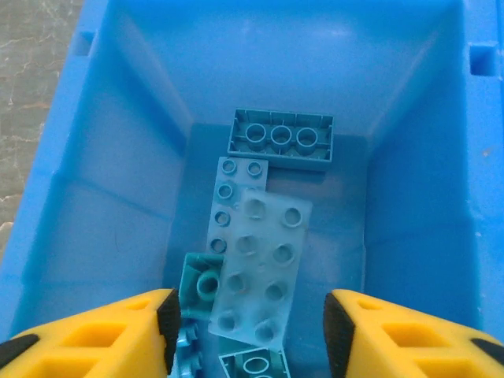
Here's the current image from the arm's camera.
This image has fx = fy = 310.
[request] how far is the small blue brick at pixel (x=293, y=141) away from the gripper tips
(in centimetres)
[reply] around 11.9 centimetres
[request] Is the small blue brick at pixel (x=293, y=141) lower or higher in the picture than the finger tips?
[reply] higher
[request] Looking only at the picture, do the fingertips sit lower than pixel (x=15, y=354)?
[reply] no
